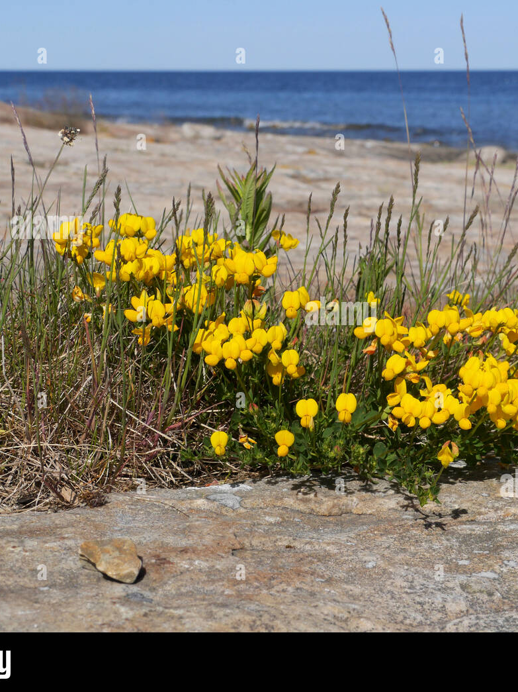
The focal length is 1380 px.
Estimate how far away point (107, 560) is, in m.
0.652
